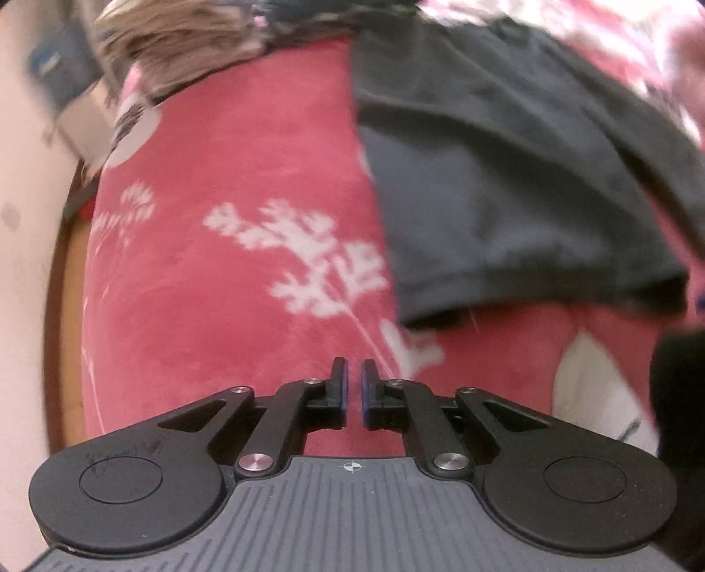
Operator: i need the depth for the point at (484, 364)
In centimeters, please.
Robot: Close to 17.2 centimeters.
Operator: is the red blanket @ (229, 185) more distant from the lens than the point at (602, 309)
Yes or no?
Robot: yes
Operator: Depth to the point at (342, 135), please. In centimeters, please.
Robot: Around 26.7 centimeters.
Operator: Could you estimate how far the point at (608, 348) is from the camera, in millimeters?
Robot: Approximately 165 millimeters.
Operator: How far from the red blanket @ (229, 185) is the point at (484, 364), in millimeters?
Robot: Roughly 232 millimeters in a straight line.
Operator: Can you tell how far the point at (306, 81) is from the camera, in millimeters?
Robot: About 322 millimeters from the camera.
